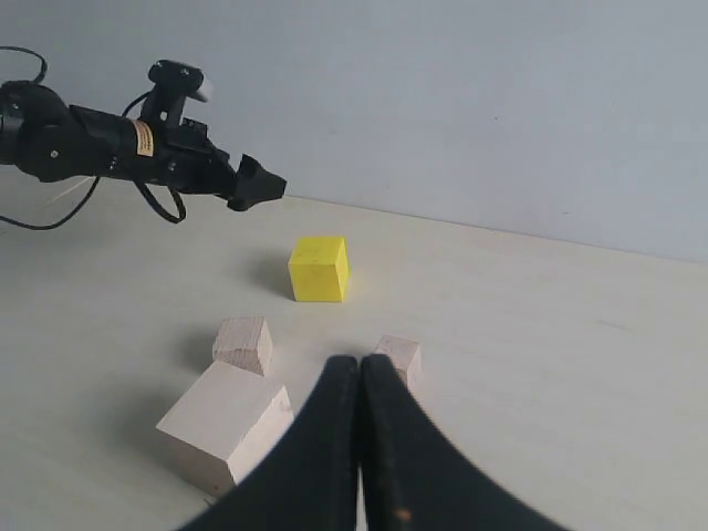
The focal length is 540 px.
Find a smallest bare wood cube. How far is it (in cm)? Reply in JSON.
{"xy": [245, 343], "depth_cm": 55.8}
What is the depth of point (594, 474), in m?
0.464
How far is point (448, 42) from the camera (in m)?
0.626
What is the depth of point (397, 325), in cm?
62.9
